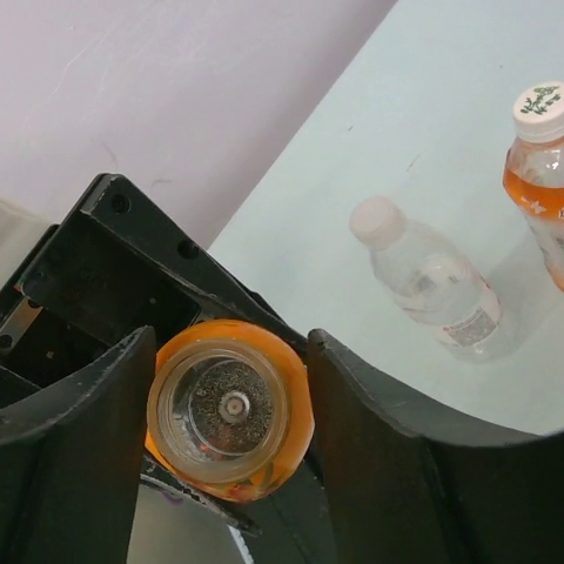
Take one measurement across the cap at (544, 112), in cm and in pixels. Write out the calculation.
True size: about 3.2 cm
Edges: (538, 85), (552, 140)
Size in pixels = sqrt((552 - 538)^2 + (140 - 85)^2) = 57 px
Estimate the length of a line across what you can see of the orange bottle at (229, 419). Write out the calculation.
True size: about 5.4 cm
Edges: (214, 494), (249, 323)
Size in pixels = sqrt((249 - 214)^2 + (494 - 323)^2) = 175 px
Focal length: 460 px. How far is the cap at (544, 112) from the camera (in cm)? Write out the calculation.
Depth = focal length * true size / size in pixels = 460 * 3.2 / 57 = 25.8 cm
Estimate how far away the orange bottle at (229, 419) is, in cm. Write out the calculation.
Depth = focal length * true size / size in pixels = 460 * 5.4 / 175 = 14.2 cm
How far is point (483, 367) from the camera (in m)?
0.42
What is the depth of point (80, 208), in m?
0.18
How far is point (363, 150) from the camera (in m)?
0.64
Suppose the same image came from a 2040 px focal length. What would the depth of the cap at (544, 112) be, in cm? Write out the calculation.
Depth = focal length * true size / size in pixels = 2040 * 3.2 / 57 = 114.5 cm
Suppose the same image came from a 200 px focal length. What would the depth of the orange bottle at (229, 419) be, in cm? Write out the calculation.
Depth = focal length * true size / size in pixels = 200 * 5.4 / 175 = 6.2 cm
